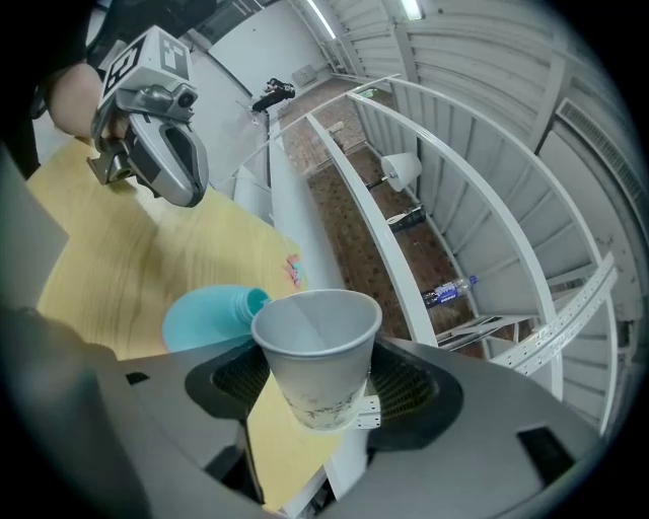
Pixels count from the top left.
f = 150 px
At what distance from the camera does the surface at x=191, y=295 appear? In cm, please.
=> 11.8 centimeters
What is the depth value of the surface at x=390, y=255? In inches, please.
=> 17.9 inches
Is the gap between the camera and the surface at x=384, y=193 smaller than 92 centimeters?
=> no
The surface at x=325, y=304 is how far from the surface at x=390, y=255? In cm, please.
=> 41.5 centimeters
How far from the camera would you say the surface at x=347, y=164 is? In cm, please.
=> 65.1 centimeters
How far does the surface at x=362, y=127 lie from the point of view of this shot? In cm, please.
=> 123.8 centimeters
